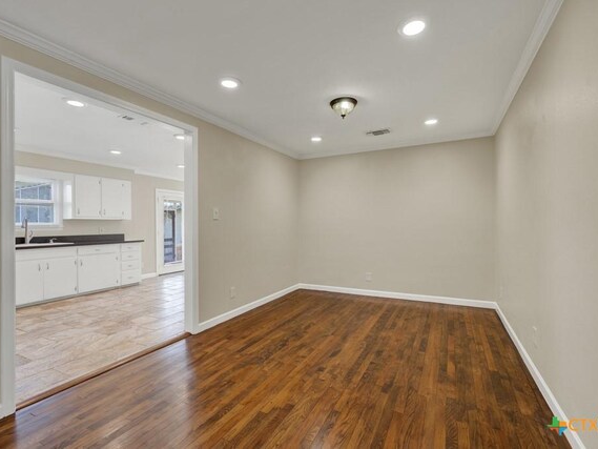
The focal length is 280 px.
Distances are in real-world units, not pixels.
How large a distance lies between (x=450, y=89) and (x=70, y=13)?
119 inches

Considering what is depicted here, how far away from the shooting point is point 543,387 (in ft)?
6.27

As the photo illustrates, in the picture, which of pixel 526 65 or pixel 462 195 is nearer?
pixel 526 65

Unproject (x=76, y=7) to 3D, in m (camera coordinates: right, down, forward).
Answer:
(-1.33, -1.29, 1.73)

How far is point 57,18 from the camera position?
5.97 feet

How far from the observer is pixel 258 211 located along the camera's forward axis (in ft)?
14.1

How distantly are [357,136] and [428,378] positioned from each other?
10.5 feet

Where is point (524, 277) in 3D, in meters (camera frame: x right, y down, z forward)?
(1.93, 0.45, 2.35)

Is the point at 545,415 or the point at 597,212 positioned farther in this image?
the point at 545,415

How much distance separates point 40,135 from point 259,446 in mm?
5130

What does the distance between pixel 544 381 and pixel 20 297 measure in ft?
20.6

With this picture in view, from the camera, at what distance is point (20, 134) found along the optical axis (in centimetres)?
422

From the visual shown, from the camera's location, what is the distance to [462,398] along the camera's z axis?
6.46ft

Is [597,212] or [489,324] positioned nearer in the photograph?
[597,212]

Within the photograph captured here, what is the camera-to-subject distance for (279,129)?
12.9ft

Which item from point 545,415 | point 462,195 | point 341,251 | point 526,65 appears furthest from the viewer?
point 341,251

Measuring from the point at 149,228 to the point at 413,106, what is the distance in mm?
6369

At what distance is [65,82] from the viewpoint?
2.18 meters

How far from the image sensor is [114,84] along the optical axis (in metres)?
2.48

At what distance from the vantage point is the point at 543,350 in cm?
193

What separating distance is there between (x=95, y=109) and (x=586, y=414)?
189 inches

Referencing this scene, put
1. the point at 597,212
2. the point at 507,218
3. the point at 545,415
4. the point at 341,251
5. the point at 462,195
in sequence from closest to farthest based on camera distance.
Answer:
the point at 597,212, the point at 545,415, the point at 507,218, the point at 462,195, the point at 341,251

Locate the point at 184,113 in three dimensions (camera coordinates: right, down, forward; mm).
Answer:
(-1241, -1211, 3106)
